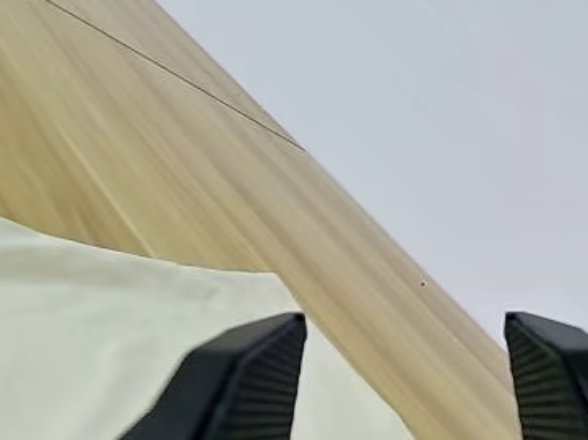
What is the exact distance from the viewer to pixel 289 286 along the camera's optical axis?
403mm

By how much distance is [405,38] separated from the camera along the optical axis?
71.4cm

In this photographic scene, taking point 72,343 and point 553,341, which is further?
point 72,343

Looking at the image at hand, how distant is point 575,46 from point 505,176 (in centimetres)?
16.8

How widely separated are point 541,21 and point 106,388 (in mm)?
636

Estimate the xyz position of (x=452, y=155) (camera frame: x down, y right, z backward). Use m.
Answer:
(-0.087, 0.213, -0.658)

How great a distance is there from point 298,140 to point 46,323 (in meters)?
0.587

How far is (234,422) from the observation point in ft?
0.211

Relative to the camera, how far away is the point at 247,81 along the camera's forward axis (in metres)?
0.836

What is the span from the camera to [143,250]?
1.052 feet

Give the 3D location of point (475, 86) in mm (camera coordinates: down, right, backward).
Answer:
(-174, 238, -652)

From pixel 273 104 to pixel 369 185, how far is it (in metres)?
0.212

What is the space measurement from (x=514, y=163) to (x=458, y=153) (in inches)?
2.91

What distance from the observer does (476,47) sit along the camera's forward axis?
0.657 metres

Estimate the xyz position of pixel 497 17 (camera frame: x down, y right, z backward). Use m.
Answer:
(-0.258, 0.261, -0.644)

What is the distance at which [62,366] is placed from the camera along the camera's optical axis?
0.226 meters

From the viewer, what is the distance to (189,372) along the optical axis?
70 mm

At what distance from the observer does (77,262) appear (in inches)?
10.56

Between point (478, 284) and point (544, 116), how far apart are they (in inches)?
8.79
